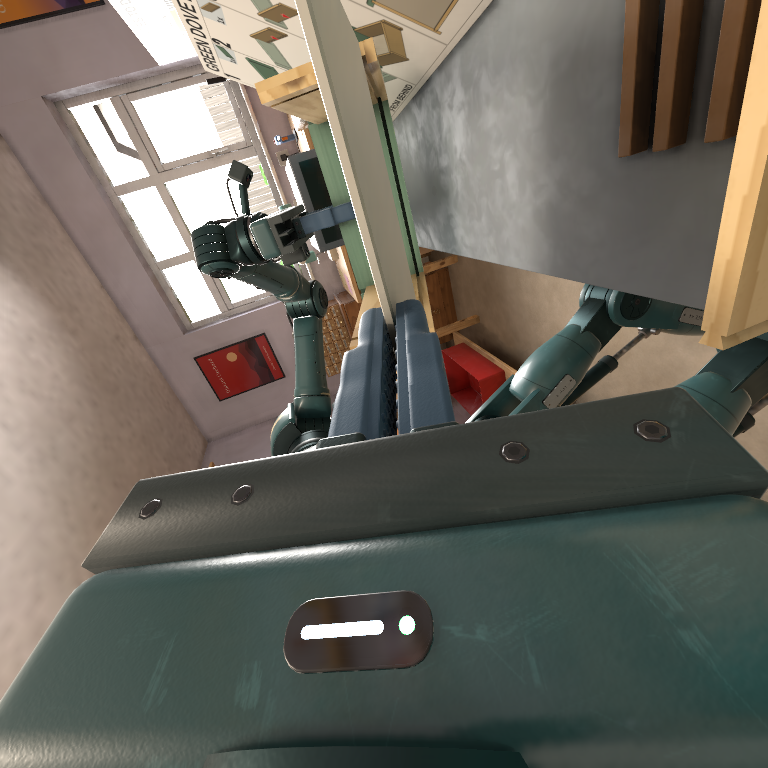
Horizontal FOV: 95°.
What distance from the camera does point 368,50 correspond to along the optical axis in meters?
0.24

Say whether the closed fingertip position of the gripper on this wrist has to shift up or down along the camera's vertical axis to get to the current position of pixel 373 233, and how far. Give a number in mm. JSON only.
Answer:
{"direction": "up", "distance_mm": 26}

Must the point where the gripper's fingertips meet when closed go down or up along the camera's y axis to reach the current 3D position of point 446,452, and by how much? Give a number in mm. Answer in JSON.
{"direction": "down", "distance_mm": 37}

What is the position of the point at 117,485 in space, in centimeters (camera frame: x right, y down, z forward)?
(-141.3, 53.8, 186.7)

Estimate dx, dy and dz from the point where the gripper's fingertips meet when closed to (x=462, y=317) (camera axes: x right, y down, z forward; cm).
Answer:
(60.5, -49.2, 258.7)

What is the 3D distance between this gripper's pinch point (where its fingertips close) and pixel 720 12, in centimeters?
22.9

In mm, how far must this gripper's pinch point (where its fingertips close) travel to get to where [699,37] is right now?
229

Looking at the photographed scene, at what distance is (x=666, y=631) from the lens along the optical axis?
36 mm

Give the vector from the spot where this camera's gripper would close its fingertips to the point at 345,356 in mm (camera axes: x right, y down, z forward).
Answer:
(-18, 16, -29)

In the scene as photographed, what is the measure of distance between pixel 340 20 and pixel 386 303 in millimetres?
124

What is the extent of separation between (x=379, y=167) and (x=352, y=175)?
10.6 centimetres

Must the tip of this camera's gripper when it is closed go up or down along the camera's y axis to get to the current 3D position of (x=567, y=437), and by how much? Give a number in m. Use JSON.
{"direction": "down", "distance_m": 0.034}

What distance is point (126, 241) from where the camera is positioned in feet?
7.78

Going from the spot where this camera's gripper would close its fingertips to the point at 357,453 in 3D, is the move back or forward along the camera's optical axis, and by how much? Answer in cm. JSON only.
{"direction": "back", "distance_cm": 8.3}

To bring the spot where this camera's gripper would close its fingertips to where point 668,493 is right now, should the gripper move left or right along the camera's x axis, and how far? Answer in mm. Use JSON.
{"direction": "right", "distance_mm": 33}

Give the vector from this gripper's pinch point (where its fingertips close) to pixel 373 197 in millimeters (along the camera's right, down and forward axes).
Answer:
(-9, -49, -9)

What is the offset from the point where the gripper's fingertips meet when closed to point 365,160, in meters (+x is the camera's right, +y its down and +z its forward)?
(-0.012, -0.063, -0.012)

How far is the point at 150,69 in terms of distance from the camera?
207.5 cm

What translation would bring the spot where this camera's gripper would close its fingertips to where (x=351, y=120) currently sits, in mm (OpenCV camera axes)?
(-16, -65, -30)

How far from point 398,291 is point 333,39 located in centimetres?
9.0
